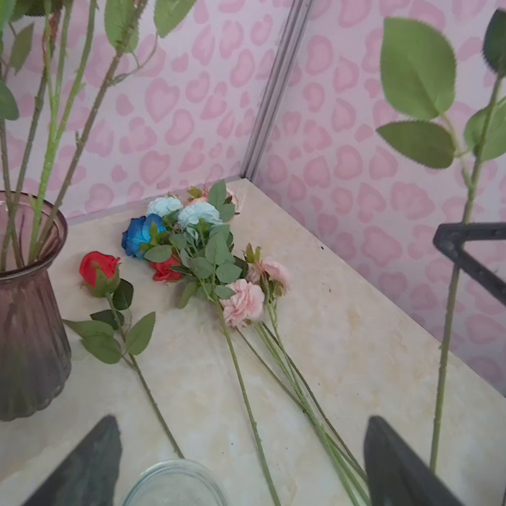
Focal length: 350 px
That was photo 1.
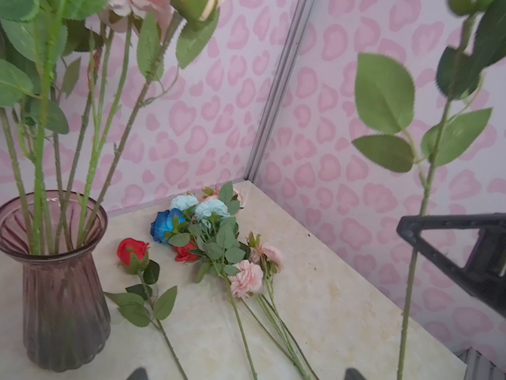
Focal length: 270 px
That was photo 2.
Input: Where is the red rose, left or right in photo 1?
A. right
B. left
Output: B
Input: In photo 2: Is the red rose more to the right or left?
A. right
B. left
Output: B
